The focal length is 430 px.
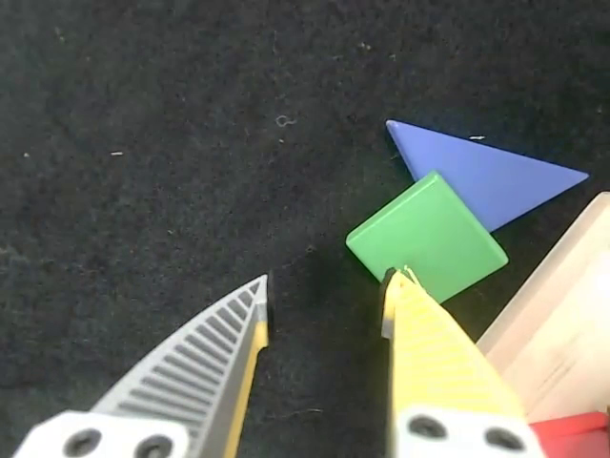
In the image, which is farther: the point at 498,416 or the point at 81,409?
the point at 81,409

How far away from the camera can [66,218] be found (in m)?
0.14

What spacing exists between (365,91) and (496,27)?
4.4 cm

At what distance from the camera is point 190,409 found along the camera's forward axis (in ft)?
0.27

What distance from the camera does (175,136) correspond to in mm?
138

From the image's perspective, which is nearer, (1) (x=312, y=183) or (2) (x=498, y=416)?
(2) (x=498, y=416)

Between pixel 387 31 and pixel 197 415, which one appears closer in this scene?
pixel 197 415

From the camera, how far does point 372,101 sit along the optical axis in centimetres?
13.8

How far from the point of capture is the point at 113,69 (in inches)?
5.23

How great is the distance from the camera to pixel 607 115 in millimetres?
142

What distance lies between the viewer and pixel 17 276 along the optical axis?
144 mm

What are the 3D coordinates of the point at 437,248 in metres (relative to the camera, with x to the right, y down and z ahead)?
(0.044, 0.008, 0.133)

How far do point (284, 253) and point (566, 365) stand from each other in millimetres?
109

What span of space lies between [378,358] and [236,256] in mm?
62

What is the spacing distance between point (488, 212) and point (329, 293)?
0.06 meters

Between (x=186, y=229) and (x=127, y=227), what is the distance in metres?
0.02

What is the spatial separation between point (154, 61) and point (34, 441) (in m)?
0.11

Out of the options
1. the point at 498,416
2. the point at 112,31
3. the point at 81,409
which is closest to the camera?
the point at 498,416

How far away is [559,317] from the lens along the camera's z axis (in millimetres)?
151

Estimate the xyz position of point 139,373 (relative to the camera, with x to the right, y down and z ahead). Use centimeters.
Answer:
(-3.2, 3.1, 8.9)

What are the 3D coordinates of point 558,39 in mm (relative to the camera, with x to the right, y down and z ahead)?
(83, -58, 136)

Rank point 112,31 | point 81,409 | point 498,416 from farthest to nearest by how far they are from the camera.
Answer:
point 81,409 → point 112,31 → point 498,416

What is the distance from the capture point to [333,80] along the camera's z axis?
0.446ft
